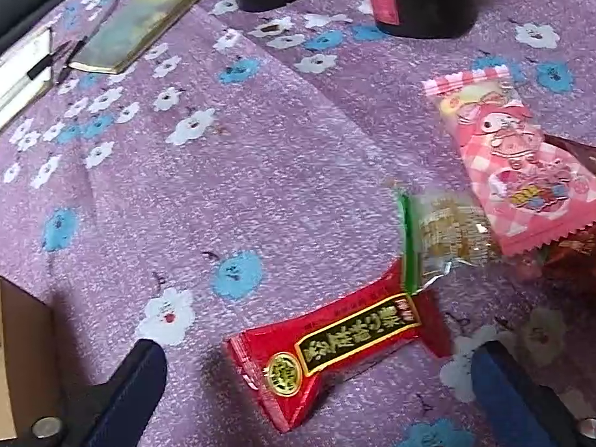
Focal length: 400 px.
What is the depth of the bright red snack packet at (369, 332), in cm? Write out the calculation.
Actual size ≈ 6.3 cm
Opposite edges: (250, 388), (434, 302)
Size in the image = √((434 - 250)² + (388 - 302)²) = 203 px
Distance from the camera = focal length · actual size / size in the image = 400 · 6.3 / 203 = 12.4 cm
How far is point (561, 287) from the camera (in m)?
0.117
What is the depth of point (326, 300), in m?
0.134
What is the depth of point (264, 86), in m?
0.189
